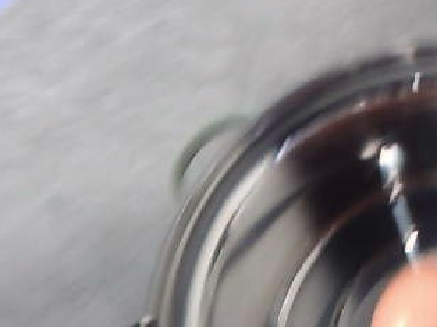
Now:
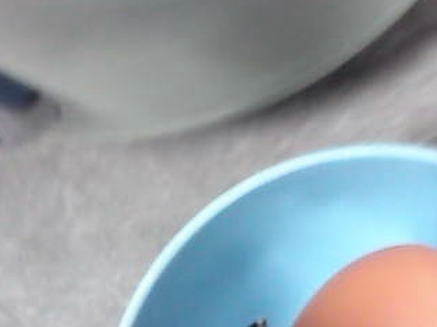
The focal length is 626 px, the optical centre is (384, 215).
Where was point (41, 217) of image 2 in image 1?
out of view
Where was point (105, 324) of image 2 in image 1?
out of view
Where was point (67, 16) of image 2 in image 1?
out of view
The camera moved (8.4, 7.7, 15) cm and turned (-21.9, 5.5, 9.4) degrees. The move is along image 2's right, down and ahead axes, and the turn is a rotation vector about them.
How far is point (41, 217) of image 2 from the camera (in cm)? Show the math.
In image 1: out of view, so can't triangulate
Depth ~ 20.8 cm
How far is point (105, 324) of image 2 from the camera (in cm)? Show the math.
In image 1: out of view, so can't triangulate
Depth ~ 19.9 cm
